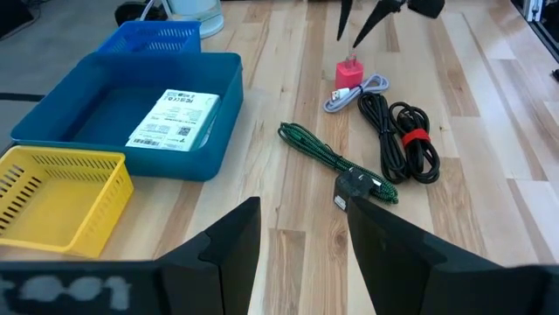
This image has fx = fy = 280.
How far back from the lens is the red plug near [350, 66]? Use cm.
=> The red plug near [350, 66] sits about 40.7 centimeters away.
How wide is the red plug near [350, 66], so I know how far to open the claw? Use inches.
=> 1.5 inches
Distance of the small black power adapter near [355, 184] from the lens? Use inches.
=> Approximately 11.3 inches.
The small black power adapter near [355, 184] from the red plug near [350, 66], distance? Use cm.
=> Somewhere around 20.0 centimeters.
